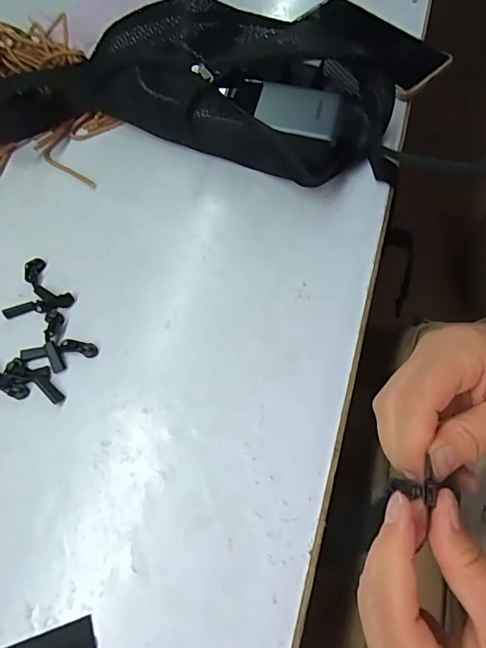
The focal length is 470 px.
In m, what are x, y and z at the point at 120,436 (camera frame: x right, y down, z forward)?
(-0.086, 0.077, 0.334)

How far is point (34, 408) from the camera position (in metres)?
0.341

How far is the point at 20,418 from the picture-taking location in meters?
0.339

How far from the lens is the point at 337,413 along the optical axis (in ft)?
1.105

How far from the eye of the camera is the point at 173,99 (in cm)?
41.9

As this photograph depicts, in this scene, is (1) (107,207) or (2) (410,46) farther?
(2) (410,46)

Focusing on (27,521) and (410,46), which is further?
(410,46)

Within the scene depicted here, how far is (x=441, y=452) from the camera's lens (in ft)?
0.746

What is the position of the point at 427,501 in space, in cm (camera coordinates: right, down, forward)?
(8.1, 7.7, 21.4)

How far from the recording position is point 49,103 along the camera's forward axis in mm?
424

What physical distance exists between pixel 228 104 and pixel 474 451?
31.4cm

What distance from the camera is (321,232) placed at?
39.8 cm

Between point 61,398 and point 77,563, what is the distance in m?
0.107

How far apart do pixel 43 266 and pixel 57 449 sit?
5.99 inches

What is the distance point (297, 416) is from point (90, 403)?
0.490ft

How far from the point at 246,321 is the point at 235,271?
0.148 feet

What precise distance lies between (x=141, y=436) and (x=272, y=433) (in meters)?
0.092

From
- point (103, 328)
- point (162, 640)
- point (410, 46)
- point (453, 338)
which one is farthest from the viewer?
point (410, 46)

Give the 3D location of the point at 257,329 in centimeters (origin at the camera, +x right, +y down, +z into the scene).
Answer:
(1.0, 0.3, 36.2)

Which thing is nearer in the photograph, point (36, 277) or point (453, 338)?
point (453, 338)

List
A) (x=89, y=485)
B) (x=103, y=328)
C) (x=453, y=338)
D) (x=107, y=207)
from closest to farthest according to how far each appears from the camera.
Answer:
(x=453, y=338) → (x=89, y=485) → (x=103, y=328) → (x=107, y=207)

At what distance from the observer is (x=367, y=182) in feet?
1.359

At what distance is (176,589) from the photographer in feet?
0.970
